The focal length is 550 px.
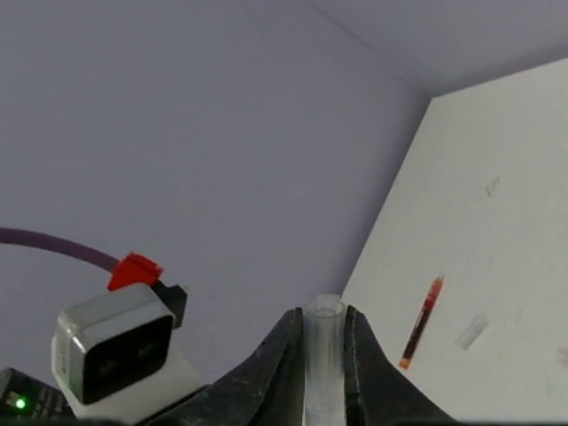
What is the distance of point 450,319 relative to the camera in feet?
1.937

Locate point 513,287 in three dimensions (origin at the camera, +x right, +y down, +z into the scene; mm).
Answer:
(231, 75, 527)

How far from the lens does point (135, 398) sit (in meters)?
0.248

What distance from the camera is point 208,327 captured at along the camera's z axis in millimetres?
798

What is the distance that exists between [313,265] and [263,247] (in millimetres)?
86

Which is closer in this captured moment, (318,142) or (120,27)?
(120,27)

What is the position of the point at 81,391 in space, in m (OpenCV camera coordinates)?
(-0.084, 0.074, 0.231)

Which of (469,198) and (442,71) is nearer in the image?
(469,198)

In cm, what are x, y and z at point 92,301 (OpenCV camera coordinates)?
(-7.9, 3.7, 23.4)

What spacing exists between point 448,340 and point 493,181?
202mm

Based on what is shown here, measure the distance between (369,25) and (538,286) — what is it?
48.2 centimetres

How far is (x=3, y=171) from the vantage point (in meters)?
0.717

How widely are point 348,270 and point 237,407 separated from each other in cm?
79.7

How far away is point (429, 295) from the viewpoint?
0.642 m

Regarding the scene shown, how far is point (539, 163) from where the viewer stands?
58.1 cm

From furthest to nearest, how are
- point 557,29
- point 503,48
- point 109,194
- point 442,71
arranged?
point 442,71 > point 109,194 > point 503,48 > point 557,29

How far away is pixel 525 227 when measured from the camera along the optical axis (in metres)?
0.554

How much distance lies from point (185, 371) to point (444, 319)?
40.5 centimetres

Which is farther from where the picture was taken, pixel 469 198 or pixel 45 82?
pixel 45 82

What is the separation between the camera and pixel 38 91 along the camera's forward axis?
2.402 feet

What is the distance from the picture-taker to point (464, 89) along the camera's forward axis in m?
0.814

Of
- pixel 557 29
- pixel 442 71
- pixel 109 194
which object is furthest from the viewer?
pixel 442 71

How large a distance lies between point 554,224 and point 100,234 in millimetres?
561
